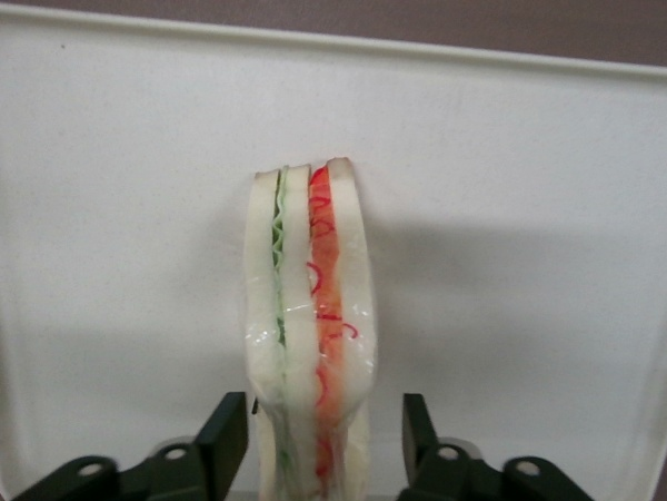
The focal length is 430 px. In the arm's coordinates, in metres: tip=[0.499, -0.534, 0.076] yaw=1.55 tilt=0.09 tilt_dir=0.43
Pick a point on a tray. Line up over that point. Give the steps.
Tray: pixel (534, 223)
Spot straight below the gripper: (326, 411)
Offset right in the image ≈ 0.105 m
Offset up in the image ≈ 0.061 m
Image right, in the arm's axes = (cos(yaw), sin(yaw)) = (cos(1.55), sin(1.55)) = (0.021, 1.000)
Image up, in the arm's axes = (-sin(yaw), cos(yaw)) = (-1.000, 0.021)
Move = offset right × image right + offset up × image up = 0.105 × (0.021, 1.000) + 0.061 × (-1.000, 0.021) = (-0.059, 0.106) m
New position = tip + move = (0.499, -0.534) + (-0.059, 0.106) = (0.440, -0.428) m
Length of the move = √((-0.059)² + 0.106²) = 0.121 m
Already lined up (within 0.02 m)? 0.121 ≥ 0.02, so no
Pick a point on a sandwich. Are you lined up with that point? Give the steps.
Sandwich: pixel (311, 333)
Spot straight below the gripper: (326, 411)
Offset right in the image ≈ -0.005 m
Offset up in the image ≈ 0.031 m
Image right, in the arm's axes = (cos(yaw), sin(yaw)) = (cos(1.55), sin(1.55)) = (0.021, 1.000)
Image up, in the arm's axes = (-sin(yaw), cos(yaw)) = (-1.000, 0.021)
Move = offset right × image right + offset up × image up = -0.005 × (0.021, 1.000) + 0.031 × (-1.000, 0.021) = (-0.031, -0.004) m
New position = tip + move = (0.499, -0.534) + (-0.031, -0.004) = (0.468, -0.538) m
Length of the move = √((-0.031)² + (-0.004)²) = 0.031 m
Lined up (within 0.02 m)? 0.031 ≥ 0.02, so no
